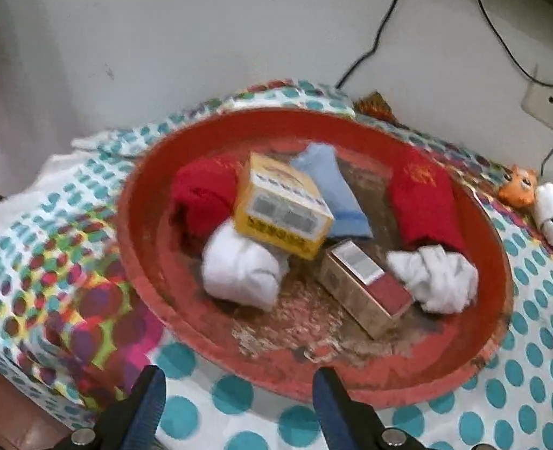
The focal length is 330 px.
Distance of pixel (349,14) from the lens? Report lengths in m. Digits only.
0.410
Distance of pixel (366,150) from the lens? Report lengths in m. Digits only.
0.374
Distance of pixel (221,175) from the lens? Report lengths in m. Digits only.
0.233
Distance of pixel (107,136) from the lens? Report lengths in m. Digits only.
0.628
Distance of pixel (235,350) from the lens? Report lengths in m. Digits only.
0.183
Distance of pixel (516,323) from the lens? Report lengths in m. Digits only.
0.233
